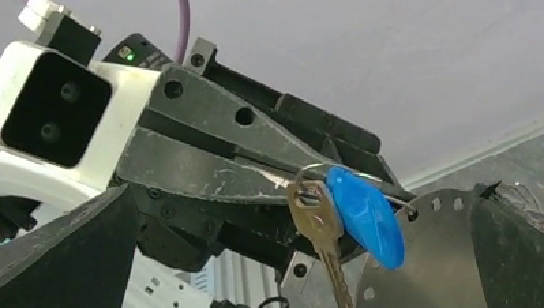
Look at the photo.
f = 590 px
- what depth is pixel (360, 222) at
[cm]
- The depth is 16.3 centimetres.
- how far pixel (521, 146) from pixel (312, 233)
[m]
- They're about 0.685 metres apart.
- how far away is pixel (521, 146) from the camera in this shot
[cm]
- Approximately 79.8 centimetres.
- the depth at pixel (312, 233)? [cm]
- 20.1 centimetres from the camera.
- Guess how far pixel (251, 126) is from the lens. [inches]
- The camera is 8.8 inches from pixel (251, 126).
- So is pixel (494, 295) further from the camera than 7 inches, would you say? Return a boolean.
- False
